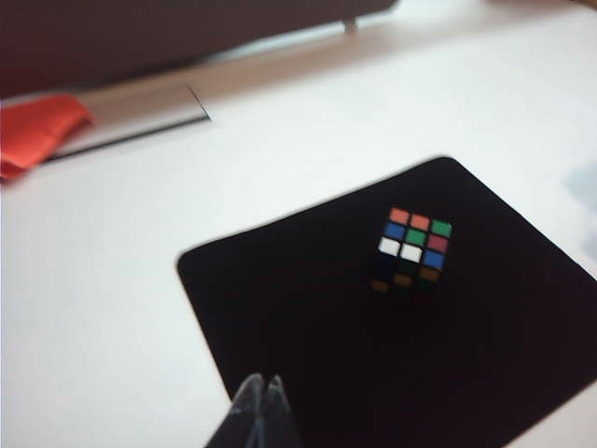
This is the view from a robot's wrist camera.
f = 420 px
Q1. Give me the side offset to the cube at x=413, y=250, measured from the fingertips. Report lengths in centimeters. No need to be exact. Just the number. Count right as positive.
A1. 10

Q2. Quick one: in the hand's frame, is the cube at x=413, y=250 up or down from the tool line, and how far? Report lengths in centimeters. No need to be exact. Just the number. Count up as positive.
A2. -12

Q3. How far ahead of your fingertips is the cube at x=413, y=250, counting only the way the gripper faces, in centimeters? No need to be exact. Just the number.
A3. 25

